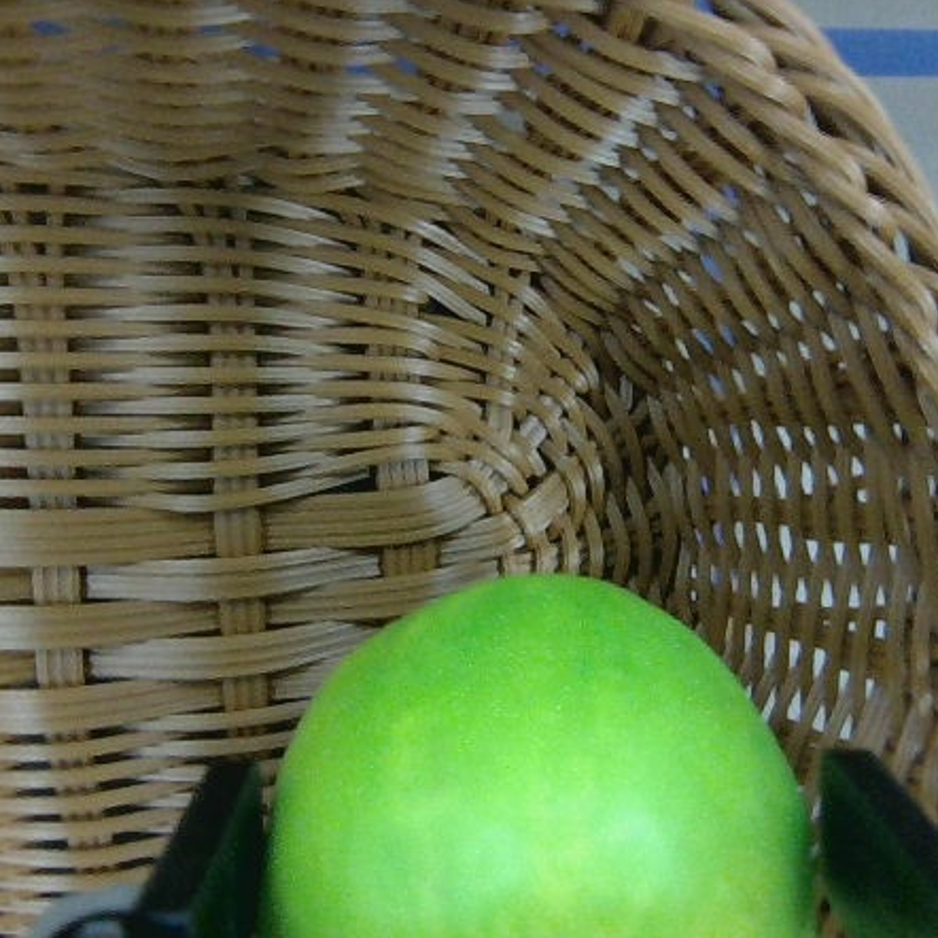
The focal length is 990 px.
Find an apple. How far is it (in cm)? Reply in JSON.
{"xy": [531, 762], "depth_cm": 13.5}
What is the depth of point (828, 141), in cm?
15.2
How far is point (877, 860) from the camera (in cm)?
12.7
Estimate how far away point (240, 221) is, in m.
0.188
